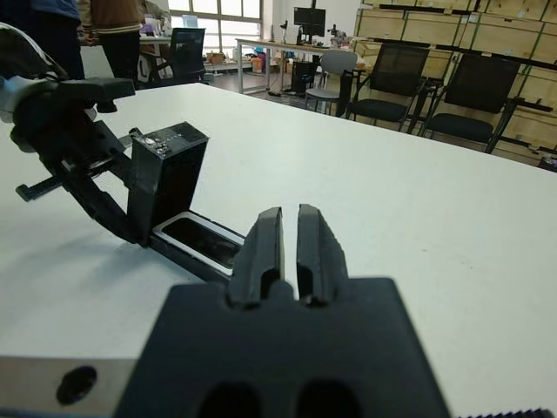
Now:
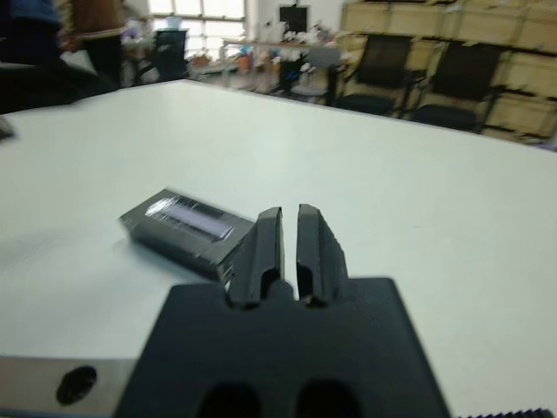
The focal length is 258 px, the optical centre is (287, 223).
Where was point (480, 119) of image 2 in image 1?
[495, 131]
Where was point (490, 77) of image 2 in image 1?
[505, 90]
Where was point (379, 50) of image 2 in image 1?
[393, 57]
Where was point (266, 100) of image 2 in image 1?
[279, 106]
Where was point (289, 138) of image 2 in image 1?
[299, 147]
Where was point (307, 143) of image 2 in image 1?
[317, 153]
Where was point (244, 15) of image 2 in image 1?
[260, 16]
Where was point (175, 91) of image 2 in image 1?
[190, 93]
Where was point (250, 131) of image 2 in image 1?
[261, 139]
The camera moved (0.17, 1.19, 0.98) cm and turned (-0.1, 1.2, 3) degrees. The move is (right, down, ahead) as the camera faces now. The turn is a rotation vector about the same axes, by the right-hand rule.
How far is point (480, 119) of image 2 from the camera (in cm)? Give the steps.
Match in image 1: (495, 131)
Lens distortion: small
With the camera's turn undone = (495, 131) rotated by (0.1, -1.2, -3) degrees = (481, 122)
Shift in y = 122 − 119 = 3 px, too small to triangulate
Depth by eye ≈ 183.0 cm
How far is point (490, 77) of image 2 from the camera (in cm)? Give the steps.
Match in image 1: (505, 90)
Lens distortion: small
With the camera's turn undone = (505, 90) rotated by (0.1, -1.2, -3) degrees = (489, 81)
Shift in y = 81 − 77 = 4 px, too small to triangulate
Depth by eye ≈ 181.7 cm
